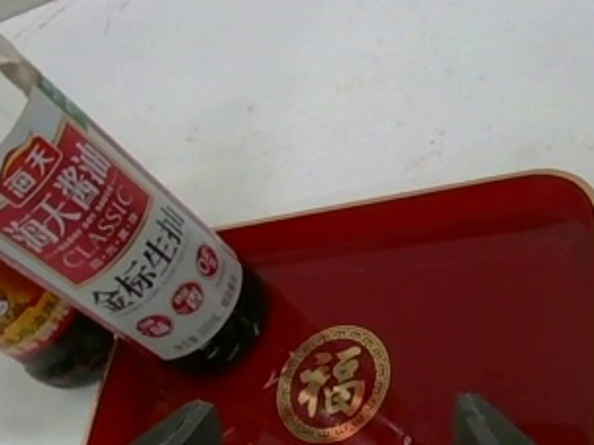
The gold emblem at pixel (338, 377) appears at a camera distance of 337 millimeters.
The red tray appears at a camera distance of 337 millimeters.
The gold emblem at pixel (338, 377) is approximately 55 millimeters in width.
